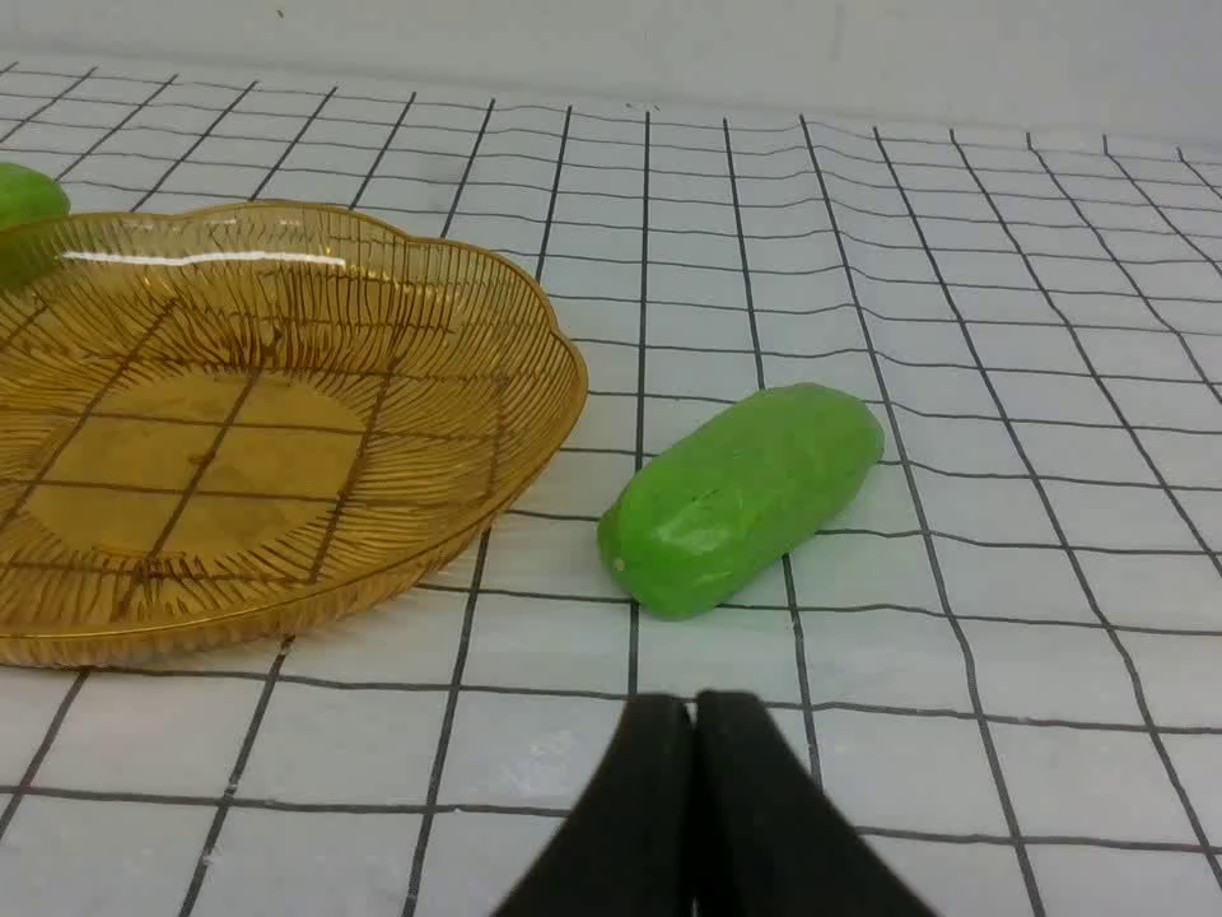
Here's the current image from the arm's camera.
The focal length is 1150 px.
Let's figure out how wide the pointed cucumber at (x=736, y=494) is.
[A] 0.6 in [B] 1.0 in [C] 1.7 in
C
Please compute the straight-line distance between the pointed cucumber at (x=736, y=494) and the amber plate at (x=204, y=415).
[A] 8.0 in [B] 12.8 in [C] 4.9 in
A
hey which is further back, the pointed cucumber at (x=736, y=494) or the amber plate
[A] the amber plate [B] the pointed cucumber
A
